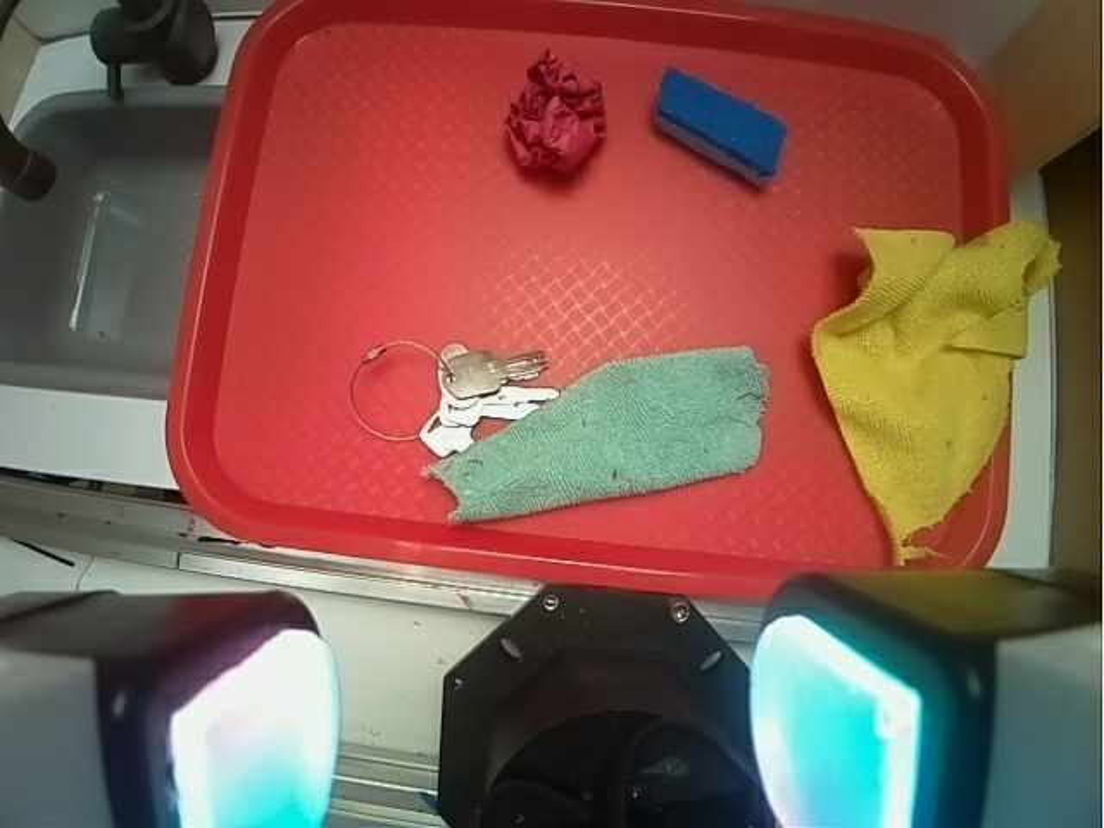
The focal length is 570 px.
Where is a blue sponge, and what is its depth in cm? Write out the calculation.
Location: (721, 126)
Opposite edges: (660, 91), (780, 160)
Size in pixels = √((780 - 660)² + (160 - 91)²) = 138 px
Physical size ≈ 7.6 cm
Distance from the camera = focal length · physical size / size in pixels = 570 · 7.6 / 138 = 31.4 cm
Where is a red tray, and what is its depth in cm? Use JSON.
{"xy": [345, 190], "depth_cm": 32.0}
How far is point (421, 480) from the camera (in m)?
0.309
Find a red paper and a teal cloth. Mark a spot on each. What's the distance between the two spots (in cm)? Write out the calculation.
Red paper: pixel (556, 116), depth ≈ 29.9 cm
Teal cloth: pixel (621, 432), depth ≈ 30.0 cm
Offset in the image plane ≈ 17.2 cm
Depth offset = 30.0 - 29.9 = 0.1 cm
Straight-line distance = √(offset in the image plane² + depth offset²) = √(17.2² + 0.1²) = 17.2 cm
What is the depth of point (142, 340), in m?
0.339
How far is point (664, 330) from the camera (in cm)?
31.1
